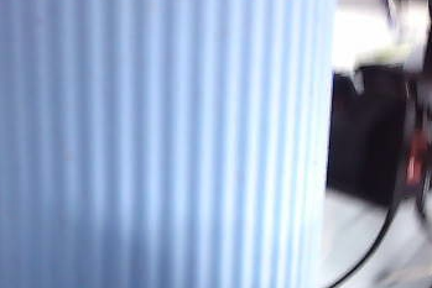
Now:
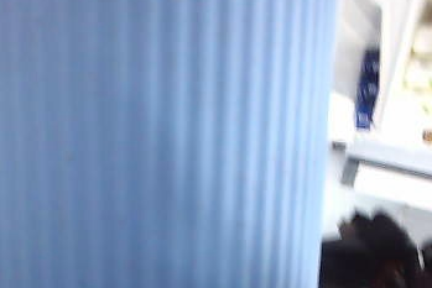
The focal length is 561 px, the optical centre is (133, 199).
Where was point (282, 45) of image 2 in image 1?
moved
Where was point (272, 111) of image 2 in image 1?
moved
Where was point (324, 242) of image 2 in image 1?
hidden
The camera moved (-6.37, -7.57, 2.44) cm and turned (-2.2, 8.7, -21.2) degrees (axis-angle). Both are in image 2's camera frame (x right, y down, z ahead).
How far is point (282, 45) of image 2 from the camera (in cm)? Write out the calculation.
Match in image 1: it moved, so can't triangulate
Estimated depth ~ 7.3 cm
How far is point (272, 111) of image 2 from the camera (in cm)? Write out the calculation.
Match in image 1: it moved, so can't triangulate
Estimated depth ~ 7.4 cm
